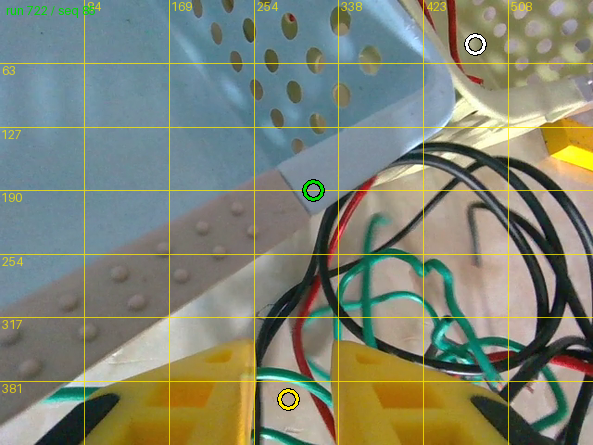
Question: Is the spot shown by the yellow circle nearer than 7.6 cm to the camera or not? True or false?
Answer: false

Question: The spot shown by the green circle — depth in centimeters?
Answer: 6.4 cm

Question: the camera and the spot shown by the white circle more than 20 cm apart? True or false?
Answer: true

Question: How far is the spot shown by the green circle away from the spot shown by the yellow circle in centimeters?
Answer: 9.7 cm

